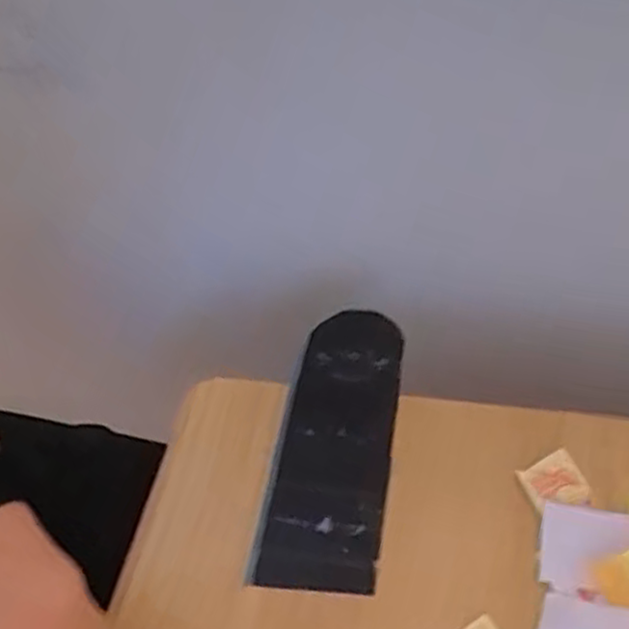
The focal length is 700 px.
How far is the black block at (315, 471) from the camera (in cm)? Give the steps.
Edge pixels: (347, 309), (309, 591)
Real span ≈ 15.5 cm
Span in pixels = √((347 − 309)² + (591 − 309)²) = 285 px
Distance from the camera = focal length × real span ÷ span in pixels = 700 × 15.5 ÷ 285 = 38.1 cm
